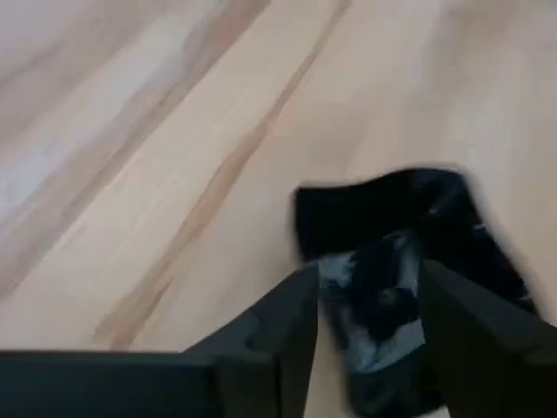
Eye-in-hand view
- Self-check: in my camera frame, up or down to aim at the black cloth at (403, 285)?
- Down.
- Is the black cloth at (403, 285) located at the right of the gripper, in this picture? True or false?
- True.
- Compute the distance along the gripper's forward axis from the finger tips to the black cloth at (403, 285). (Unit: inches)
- 1.1 inches.
